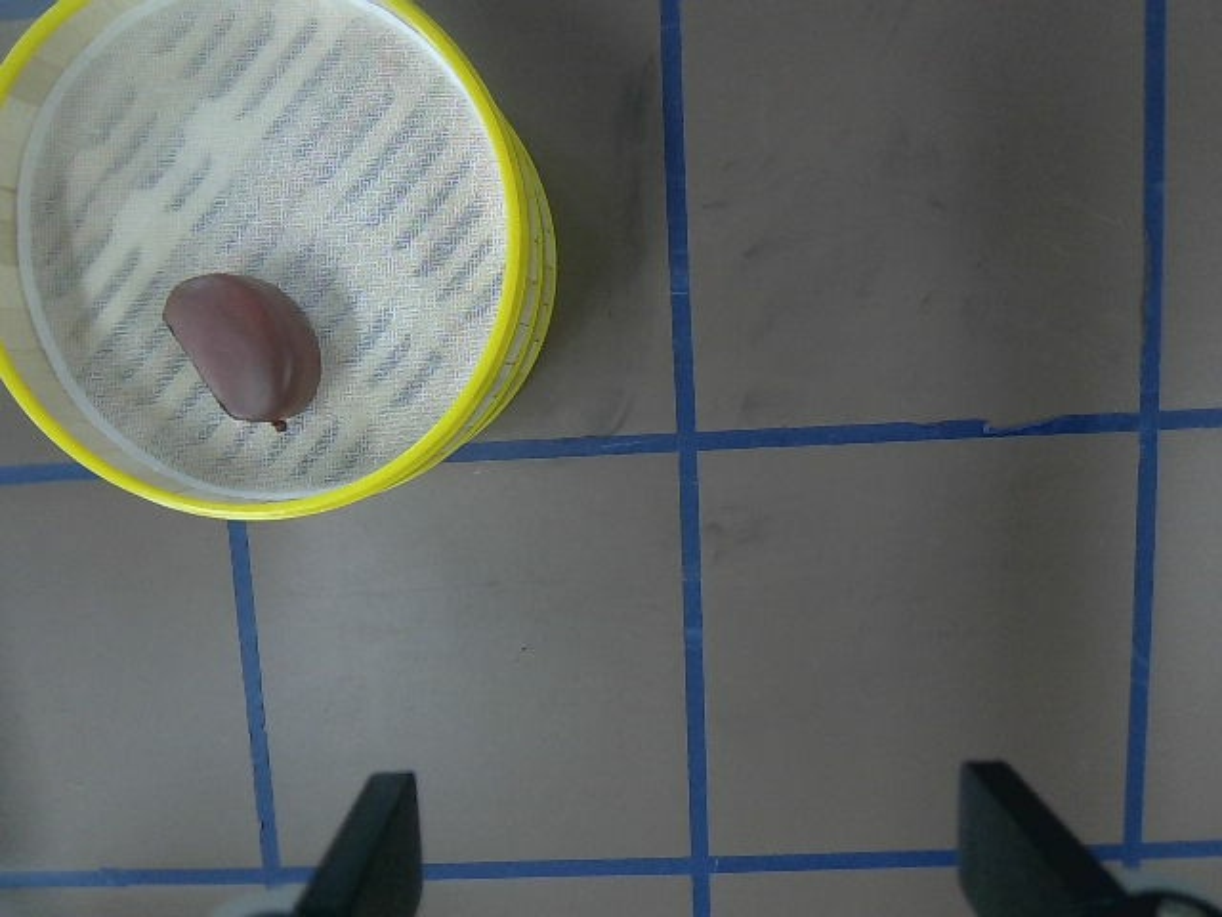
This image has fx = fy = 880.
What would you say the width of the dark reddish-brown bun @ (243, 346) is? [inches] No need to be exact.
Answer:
2 in
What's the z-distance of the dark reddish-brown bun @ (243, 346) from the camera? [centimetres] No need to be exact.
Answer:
35 cm
